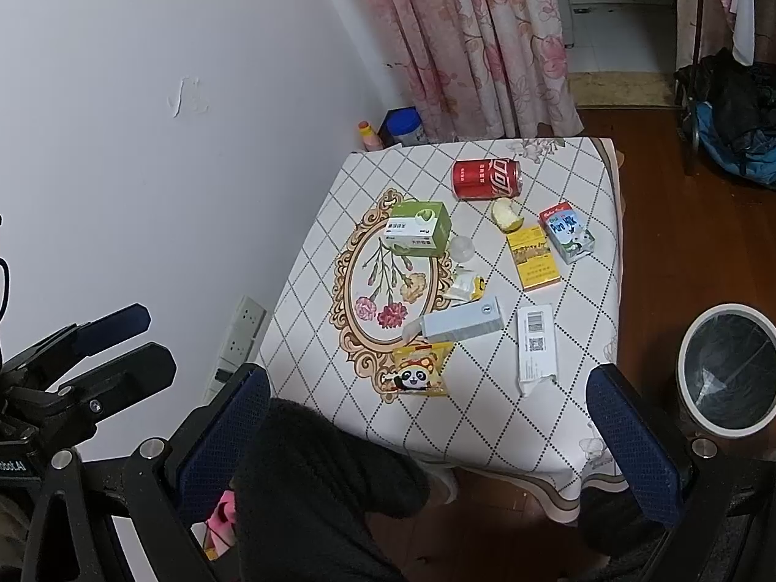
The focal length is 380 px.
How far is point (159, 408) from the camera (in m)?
0.643
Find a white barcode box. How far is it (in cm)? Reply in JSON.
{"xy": [534, 321], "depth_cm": 45.2}
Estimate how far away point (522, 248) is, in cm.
54.3
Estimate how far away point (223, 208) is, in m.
0.830
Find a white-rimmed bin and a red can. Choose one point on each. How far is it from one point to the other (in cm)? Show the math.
White-rimmed bin: at (732, 366), depth ≈ 59.7 cm
Red can: at (473, 177), depth ≈ 59.6 cm
Difference in the image plane ≈ 68.4 cm
Depth difference = 59.7 - 59.6 = 0.1 cm
Distance = √(difference in the image plane² + depth difference²) = √(68.4² + 0.1²) = 68.4 cm
